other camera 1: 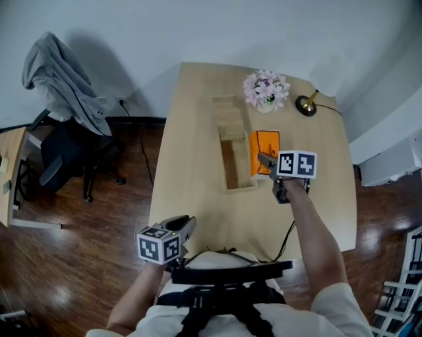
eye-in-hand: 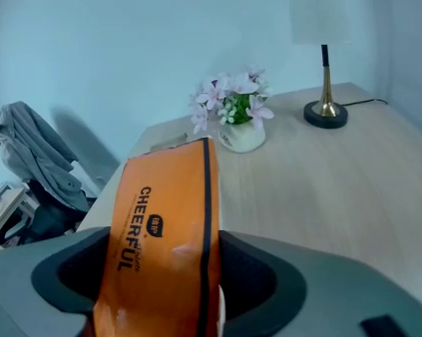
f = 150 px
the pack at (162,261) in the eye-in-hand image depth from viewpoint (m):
0.07
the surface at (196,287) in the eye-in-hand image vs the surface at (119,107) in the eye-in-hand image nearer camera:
surface at (196,287) in the eye-in-hand image
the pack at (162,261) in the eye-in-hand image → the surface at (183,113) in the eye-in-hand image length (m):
0.67
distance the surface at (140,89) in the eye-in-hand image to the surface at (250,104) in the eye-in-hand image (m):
0.54
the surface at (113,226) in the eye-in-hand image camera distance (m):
0.08
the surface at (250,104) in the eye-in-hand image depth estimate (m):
0.28
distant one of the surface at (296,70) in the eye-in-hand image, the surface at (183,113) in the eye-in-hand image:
surface at (183,113) in the eye-in-hand image
